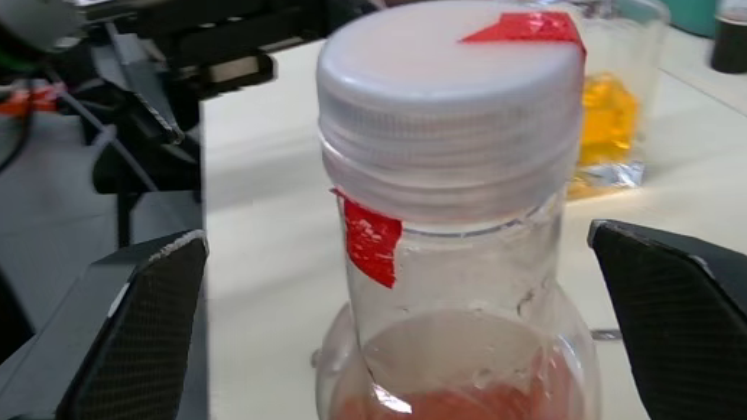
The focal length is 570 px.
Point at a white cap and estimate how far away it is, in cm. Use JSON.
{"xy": [442, 127], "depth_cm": 6.6}
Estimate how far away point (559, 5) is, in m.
0.31
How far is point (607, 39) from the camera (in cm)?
30.5
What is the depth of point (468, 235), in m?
0.08
